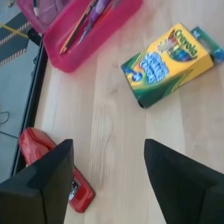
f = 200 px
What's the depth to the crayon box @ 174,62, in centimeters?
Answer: about 24.3 centimeters
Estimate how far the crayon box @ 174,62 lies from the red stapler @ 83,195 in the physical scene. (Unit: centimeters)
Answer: about 20.7 centimeters
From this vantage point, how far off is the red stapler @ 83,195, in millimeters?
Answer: about 273 millimeters
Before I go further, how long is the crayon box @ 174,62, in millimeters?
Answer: about 114 millimeters
